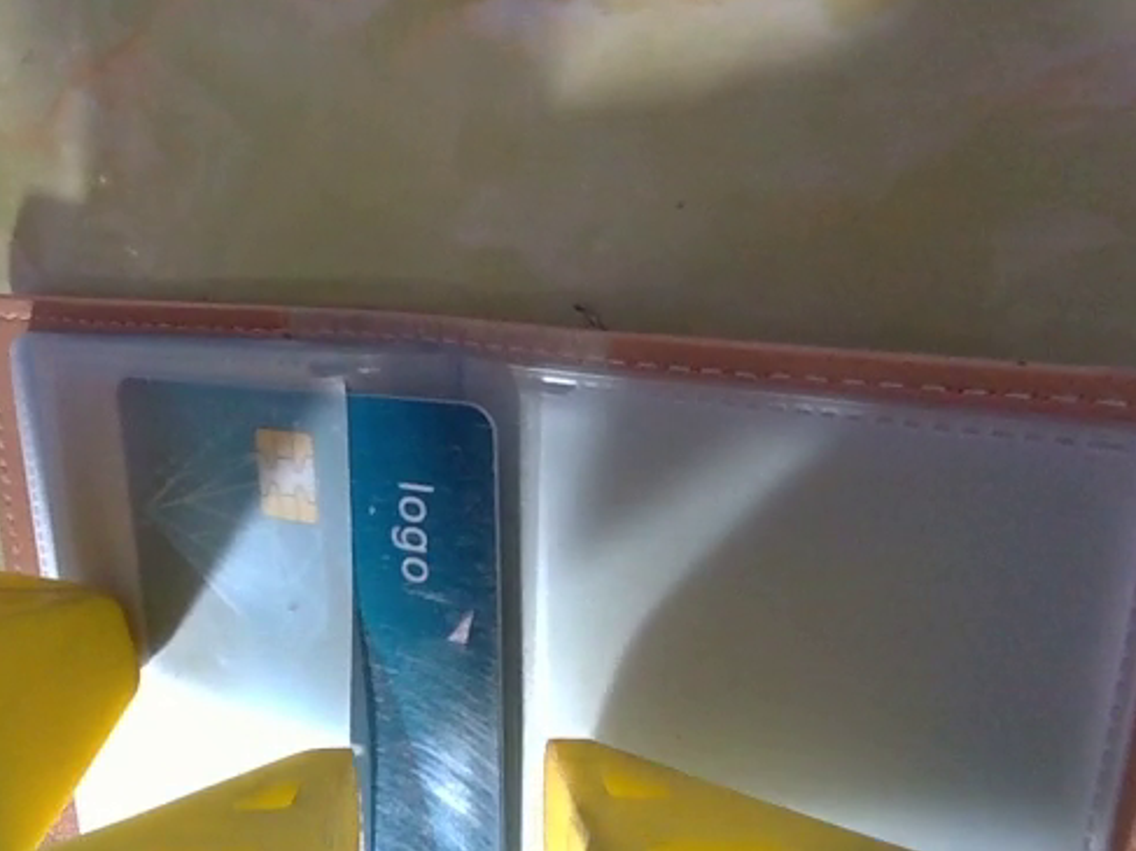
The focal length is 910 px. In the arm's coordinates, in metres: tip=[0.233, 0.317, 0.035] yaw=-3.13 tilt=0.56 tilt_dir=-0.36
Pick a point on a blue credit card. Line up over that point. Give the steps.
Blue credit card: at (423, 507)
Going straight down, the gripper lands at: (504, 728)
Gap right in the image: about -0.010 m
Gap up in the image: about 0.025 m
Image right, in the arm's axes = (cos(yaw), sin(yaw)) = (cos(-3.13), sin(-3.13)) = (-1.000, -0.012)
Image up, in the arm's axes = (-sin(yaw), cos(yaw)) = (0.012, -1.000)
Move = gap right * image right + gap up * image up = -0.010 * (-1.000, -0.012) + 0.025 * (0.012, -1.000) = (0.010, -0.025) m
New position = tip + move = (0.233, 0.317) + (0.010, -0.025) = (0.243, 0.292) m
Distance to move = sqrt(0.010^2 + (-0.025)^2) = 0.027 m
Lined up already (within 0.02 m)? 0.027 >= 0.02, so no
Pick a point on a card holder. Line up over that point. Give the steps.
Card holder: at (854, 605)
Going straight down, the gripper lands at: (504, 728)
Gap right in the image: about 0.034 m
Gap up in the image: about 0.021 m
Image right, in the arm's axes = (cos(yaw), sin(yaw)) = (cos(-3.13), sin(-3.13)) = (-1.000, -0.012)
Image up, in the arm's axes = (-sin(yaw), cos(yaw)) = (0.012, -1.000)
Move = gap right * image right + gap up * image up = 0.034 * (-1.000, -0.012) + 0.021 * (0.012, -1.000) = (-0.034, -0.021) m
New position = tip + move = (0.233, 0.317) + (-0.034, -0.021) = (0.199, 0.296) m
Distance to move = sqrt((-0.034)^2 + (-0.021)^2) = 0.040 m
Lined up already (within 0.02 m)? 0.040 >= 0.02, so no
